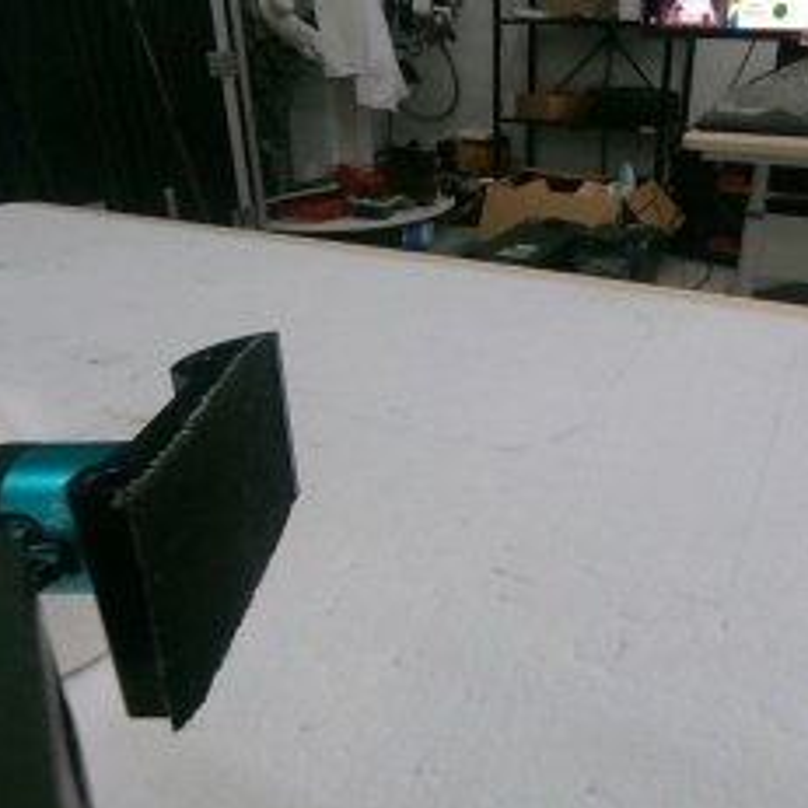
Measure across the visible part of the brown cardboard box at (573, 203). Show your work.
Physical span: about 65.7 cm
Opposite edges: (483, 207), (668, 200)
Apparent span = sqrt((668 - 483)^2 + (207 - 200)^2) = 185 px
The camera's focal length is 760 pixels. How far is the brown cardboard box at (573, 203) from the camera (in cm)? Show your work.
Distance from the camera = focal length * physical span / apparent span = 760 * 65.7 / 185 = 269.9 cm
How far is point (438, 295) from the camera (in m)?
0.443
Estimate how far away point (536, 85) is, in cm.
334.3
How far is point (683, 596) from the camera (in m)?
0.215
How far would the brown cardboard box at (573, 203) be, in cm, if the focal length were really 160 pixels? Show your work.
Distance from the camera = focal length * physical span / apparent span = 160 * 65.7 / 185 = 56.8 cm
